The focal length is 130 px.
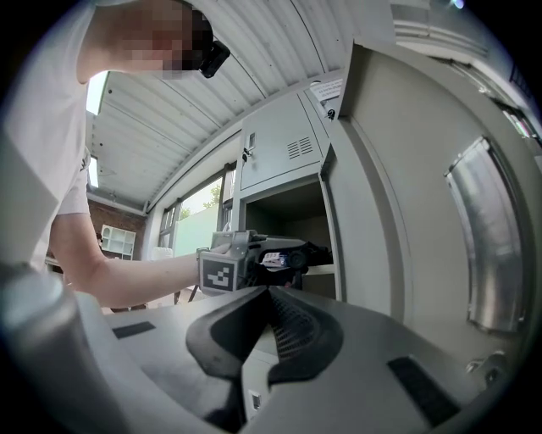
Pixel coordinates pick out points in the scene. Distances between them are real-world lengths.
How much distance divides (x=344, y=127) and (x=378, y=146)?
58 millimetres

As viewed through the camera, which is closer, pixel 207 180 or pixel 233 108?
pixel 233 108

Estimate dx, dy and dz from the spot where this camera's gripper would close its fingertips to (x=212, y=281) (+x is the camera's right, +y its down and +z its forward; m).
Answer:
(-0.072, 0.029, 0.046)

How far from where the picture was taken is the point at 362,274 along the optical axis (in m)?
0.139

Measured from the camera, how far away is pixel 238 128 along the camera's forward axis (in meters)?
1.351

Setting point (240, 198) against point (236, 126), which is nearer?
point (240, 198)

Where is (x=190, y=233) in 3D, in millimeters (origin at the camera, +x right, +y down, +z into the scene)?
(-1346, 217, 1918)

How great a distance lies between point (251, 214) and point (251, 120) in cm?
44.6

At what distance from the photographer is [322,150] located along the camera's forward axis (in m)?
0.287

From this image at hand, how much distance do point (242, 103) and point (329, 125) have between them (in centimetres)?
155.6

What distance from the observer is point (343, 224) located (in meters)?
0.210

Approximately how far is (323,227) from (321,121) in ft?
1.535

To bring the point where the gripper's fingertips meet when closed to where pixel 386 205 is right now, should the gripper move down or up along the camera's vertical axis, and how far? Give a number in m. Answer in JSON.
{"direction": "up", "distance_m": 0.067}

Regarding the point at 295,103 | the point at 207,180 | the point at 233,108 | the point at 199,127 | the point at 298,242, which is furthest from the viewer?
the point at 207,180

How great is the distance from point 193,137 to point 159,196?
72.20 inches

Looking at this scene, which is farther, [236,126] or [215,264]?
[236,126]

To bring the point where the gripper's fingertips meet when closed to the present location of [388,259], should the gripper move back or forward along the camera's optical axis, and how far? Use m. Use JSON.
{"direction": "back", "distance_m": 0.022}

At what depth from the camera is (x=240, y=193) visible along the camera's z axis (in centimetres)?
39.3

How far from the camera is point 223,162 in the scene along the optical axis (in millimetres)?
1738

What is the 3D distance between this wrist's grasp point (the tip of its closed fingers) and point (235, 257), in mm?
67

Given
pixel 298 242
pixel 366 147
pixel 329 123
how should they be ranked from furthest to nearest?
pixel 329 123, pixel 298 242, pixel 366 147

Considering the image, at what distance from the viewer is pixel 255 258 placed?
21.9 centimetres

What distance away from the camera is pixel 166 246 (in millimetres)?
2355

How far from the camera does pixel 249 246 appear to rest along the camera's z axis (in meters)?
0.215

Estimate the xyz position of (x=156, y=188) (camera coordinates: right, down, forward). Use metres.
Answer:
(-2.759, -0.766, 2.420)

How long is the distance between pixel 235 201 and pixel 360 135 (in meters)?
0.354

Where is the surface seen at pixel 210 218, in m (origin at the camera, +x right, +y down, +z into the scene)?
(-0.854, -0.031, 1.703)
